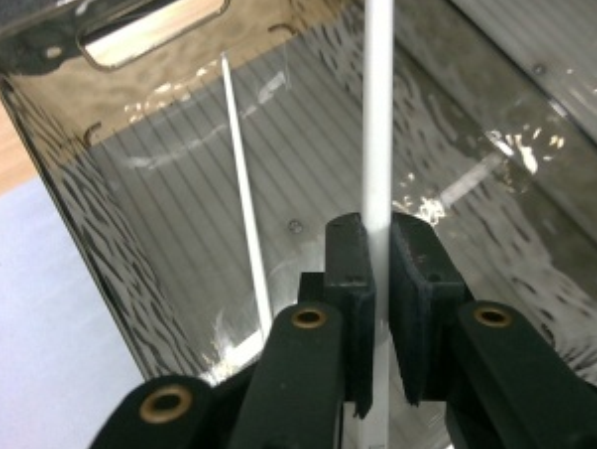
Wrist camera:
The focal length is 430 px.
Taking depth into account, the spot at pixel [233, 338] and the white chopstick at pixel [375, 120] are 16.1 centimeters apart.
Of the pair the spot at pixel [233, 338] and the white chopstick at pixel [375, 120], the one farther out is the spot at pixel [233, 338].
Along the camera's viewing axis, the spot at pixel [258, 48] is 27.8 centimeters out.
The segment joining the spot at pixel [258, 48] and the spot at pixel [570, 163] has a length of 19.7 centimeters.
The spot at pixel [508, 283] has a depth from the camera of 21.1 centimeters.
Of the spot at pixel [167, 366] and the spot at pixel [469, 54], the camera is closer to the spot at pixel [167, 366].
